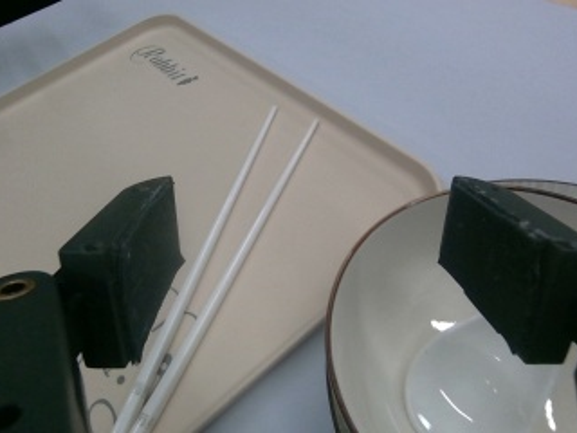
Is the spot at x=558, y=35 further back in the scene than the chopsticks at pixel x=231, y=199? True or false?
true
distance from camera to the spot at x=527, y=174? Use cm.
I'd say 23.4 centimeters.
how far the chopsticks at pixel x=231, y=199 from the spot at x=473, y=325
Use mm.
About 164 millimeters.
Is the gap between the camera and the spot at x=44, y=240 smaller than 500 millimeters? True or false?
true
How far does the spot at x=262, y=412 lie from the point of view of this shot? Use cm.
Estimated at 18.2 centimeters.
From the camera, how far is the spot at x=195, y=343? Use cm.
That's 20.4 centimeters.
